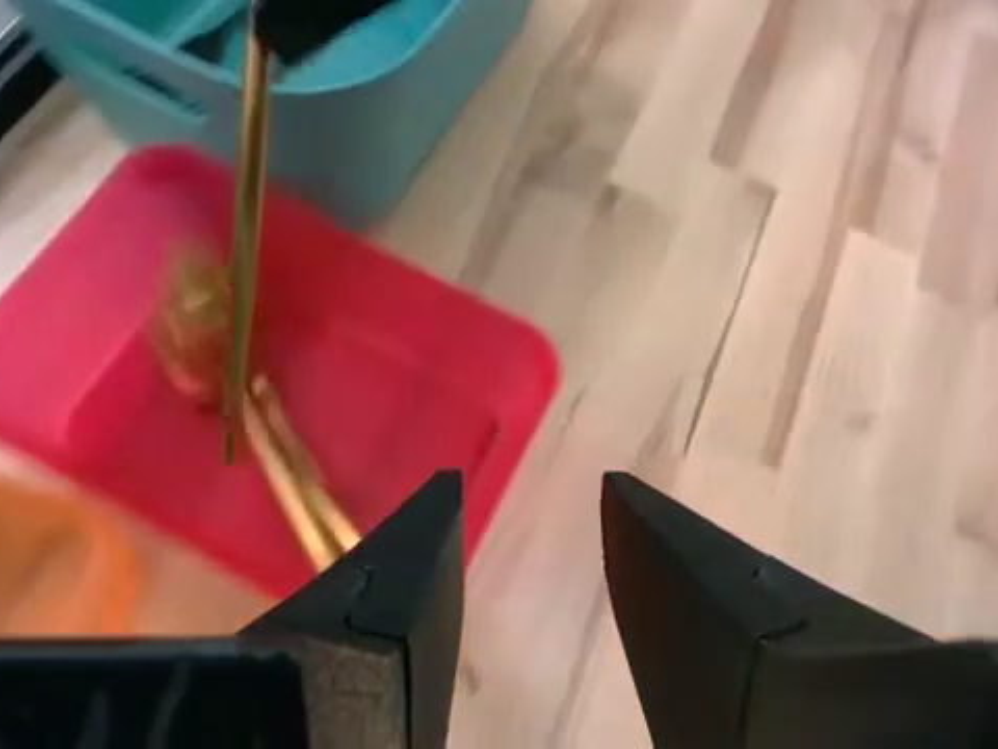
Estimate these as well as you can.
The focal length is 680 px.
Prompt: What's the camera depth reading for the orange bin at pixel 48,573?
Response: 0.260 m

Prompt: From the wrist camera, does the orange bin at pixel 48,573 show up left or right of the gripper?
Response: left

